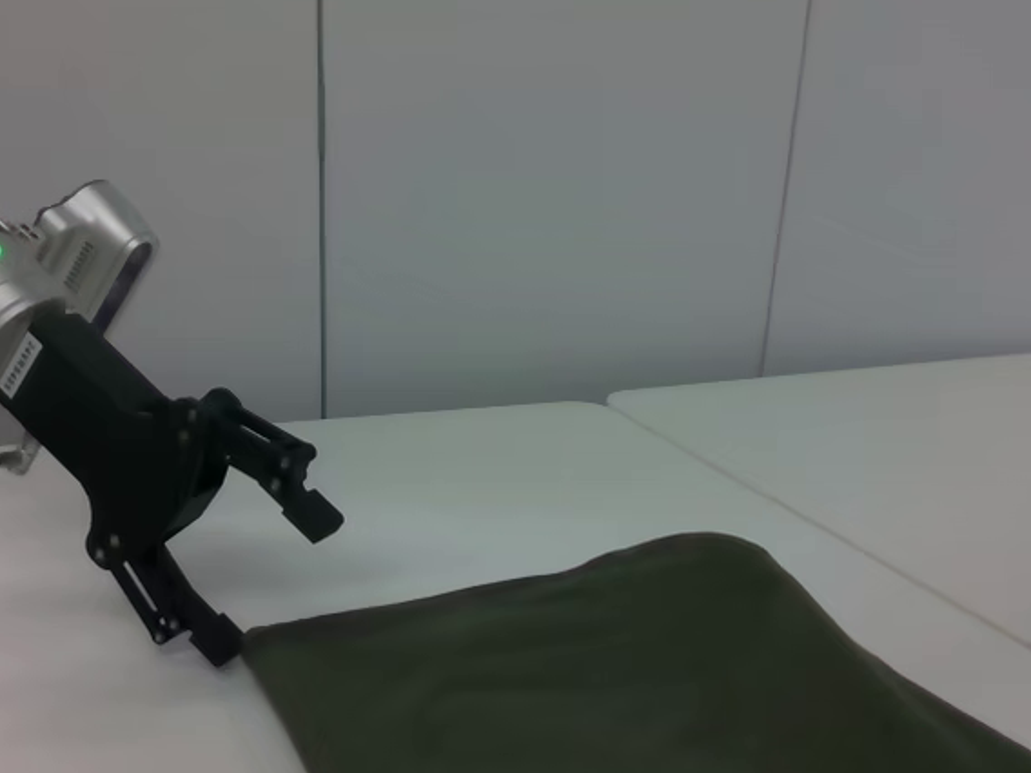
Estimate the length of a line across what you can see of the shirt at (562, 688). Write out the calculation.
True size ~ 26.9 cm
Edge pixels: (262, 688), (922, 688)
Size in the image = 922 - 262 = 660 px
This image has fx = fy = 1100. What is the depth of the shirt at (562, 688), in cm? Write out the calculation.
Distance = focal length * true size / size in the image = 1100 * 26.9 / 660 = 44.8 cm
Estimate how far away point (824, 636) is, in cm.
49.3
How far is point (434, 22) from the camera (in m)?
0.779
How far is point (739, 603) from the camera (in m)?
0.505
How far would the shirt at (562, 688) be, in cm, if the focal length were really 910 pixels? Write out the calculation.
Distance = focal length * true size / size in the image = 910 * 26.9 / 660 = 37.1 cm
